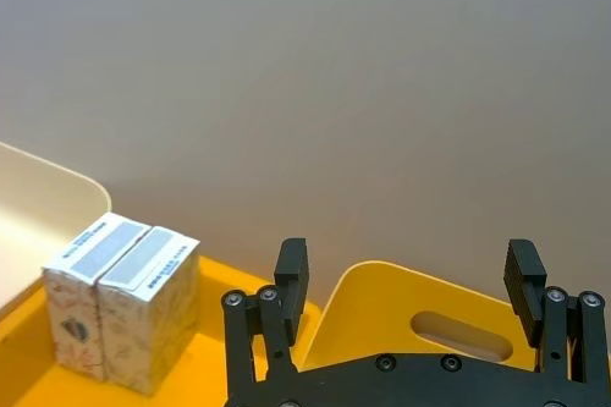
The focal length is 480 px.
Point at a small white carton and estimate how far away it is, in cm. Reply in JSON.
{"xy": [71, 274], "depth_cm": 28.9}
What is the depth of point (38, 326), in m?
0.31
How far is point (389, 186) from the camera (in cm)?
33.2
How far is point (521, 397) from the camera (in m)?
0.11
